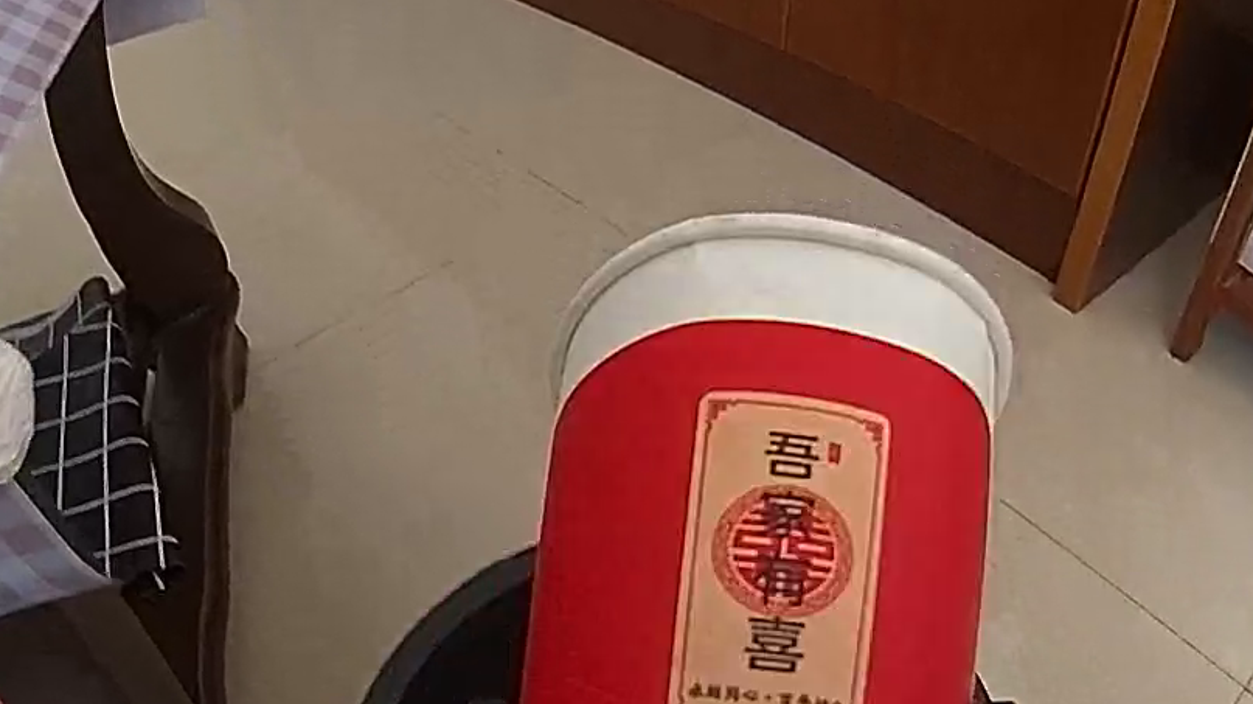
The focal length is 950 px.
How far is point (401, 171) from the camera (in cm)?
98.8
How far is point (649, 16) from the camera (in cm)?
111.4
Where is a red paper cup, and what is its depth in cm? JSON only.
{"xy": [747, 676], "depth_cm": 9.2}
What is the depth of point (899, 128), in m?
0.931
